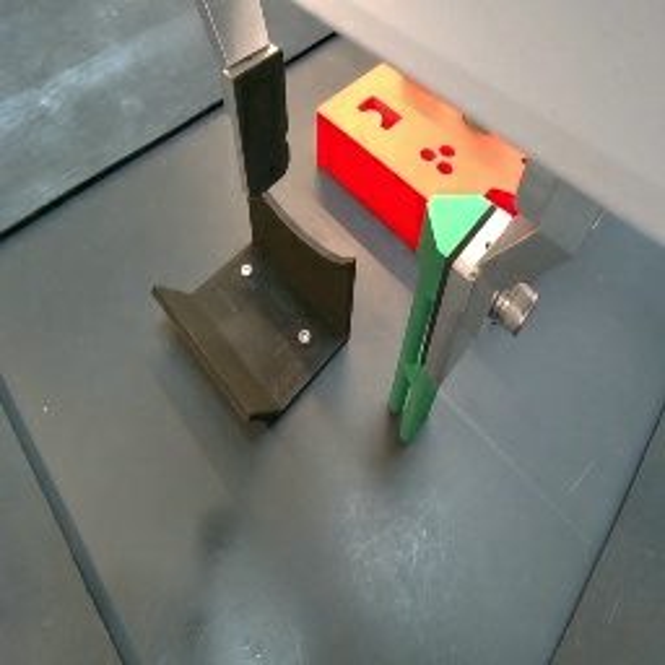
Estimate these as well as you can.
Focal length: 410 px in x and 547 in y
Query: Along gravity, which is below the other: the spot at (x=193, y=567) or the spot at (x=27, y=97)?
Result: the spot at (x=193, y=567)
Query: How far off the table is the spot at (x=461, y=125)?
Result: around 0.049 m
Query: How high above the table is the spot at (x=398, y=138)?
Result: around 0.049 m
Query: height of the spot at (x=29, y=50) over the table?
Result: around 0.075 m
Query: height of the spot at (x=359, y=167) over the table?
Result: around 0.030 m
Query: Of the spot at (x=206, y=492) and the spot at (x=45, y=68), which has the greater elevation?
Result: the spot at (x=45, y=68)
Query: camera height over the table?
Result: around 0.281 m
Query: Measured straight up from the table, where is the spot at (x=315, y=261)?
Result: around 0.051 m
